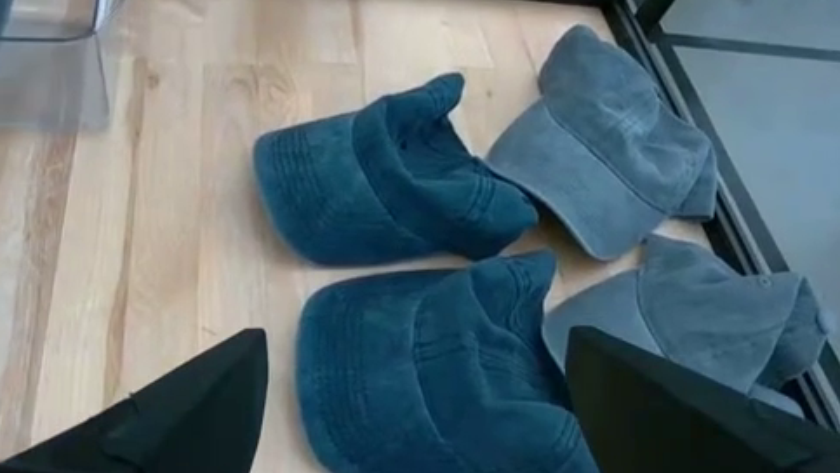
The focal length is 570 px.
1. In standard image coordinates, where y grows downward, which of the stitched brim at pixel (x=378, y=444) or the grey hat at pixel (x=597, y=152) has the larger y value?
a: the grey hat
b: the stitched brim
b
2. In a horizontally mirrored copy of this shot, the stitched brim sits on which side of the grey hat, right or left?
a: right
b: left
a
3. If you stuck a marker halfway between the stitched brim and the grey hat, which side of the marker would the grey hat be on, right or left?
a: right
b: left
a
